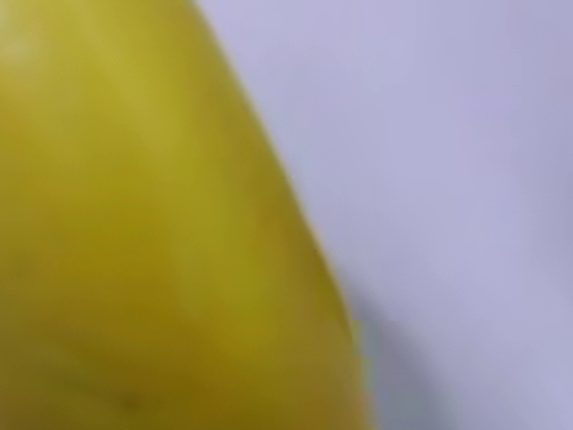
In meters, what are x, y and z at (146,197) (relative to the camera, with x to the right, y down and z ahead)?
(-0.010, -0.001, 0.077)

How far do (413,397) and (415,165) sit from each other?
59mm

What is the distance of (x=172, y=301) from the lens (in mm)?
79

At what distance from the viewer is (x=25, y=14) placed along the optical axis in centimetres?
7.2

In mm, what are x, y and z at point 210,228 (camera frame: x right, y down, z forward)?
(-6, 1, 80)

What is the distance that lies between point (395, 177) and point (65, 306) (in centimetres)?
21.1

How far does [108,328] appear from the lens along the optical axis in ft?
0.255

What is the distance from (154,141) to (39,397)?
21 mm

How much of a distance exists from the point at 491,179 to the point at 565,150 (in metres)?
0.021

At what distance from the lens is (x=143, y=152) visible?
0.251 ft

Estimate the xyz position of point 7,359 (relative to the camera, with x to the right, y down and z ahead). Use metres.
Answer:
(-0.021, 0.011, 0.079)

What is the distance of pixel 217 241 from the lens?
0.264 feet

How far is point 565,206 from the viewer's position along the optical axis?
285 mm

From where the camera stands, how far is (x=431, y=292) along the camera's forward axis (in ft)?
0.903

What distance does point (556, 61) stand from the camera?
0.295 meters

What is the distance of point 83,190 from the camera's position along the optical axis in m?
0.075

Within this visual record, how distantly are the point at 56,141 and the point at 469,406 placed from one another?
21.0cm

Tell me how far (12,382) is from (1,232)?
12 mm
